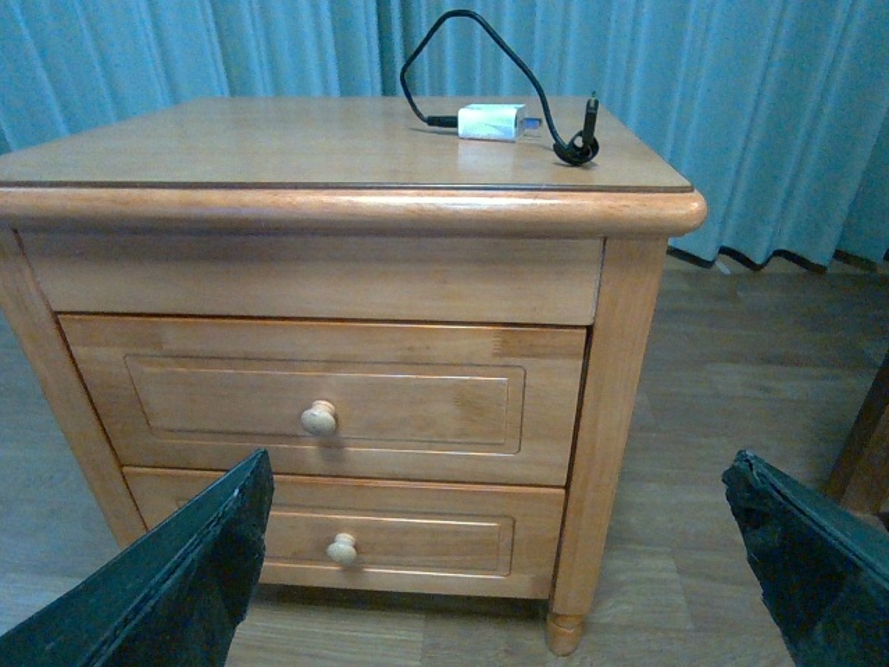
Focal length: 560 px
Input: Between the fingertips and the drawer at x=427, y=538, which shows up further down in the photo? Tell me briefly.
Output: In the photo, the drawer at x=427, y=538 appears further down.
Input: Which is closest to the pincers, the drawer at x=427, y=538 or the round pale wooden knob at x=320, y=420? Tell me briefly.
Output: Should be the round pale wooden knob.
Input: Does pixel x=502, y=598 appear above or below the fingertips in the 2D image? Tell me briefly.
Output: In the 2D image, pixel x=502, y=598 is below the fingertips.
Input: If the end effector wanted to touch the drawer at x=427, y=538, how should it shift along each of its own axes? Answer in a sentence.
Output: Move the gripper 2.5 cm left, 31.8 cm down and 25.2 cm forward.
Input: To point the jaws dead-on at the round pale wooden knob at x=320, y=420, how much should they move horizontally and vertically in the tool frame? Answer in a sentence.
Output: Shift 9.7 cm left and 17.5 cm down.
